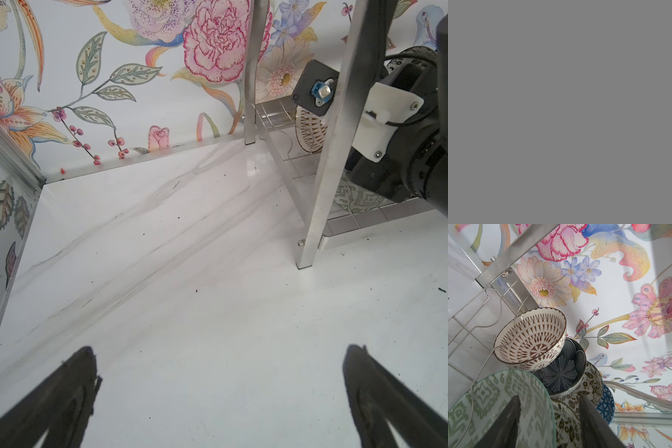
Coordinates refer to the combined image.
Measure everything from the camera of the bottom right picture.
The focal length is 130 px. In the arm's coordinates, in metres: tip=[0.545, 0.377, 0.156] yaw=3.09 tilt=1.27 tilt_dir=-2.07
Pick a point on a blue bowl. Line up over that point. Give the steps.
Blue bowl: pixel (606, 404)
Spot straight below the gripper: (459, 408)
Error right in the image ≈ 0.248 m
Error up in the image ≈ 0.011 m
Image right, in the arm's axes = (cos(yaw), sin(yaw)) = (cos(3.09), sin(3.09)) = (-0.999, 0.052)
Image up, in the arm's axes = (-sin(yaw), cos(yaw)) = (-0.052, -0.999)
Move = error right * image right + error up * image up = 0.248 * (-0.999, 0.052) + 0.011 * (-0.052, -0.999) = (-0.248, 0.002) m
Goal = tip + move = (0.545, 0.377) + (-0.248, 0.002) = (0.297, 0.379) m
Distance to move = sqrt((-0.248)^2 + 0.002^2) = 0.248 m
Lined up already (within 0.02 m)? 0.248 >= 0.02, so no
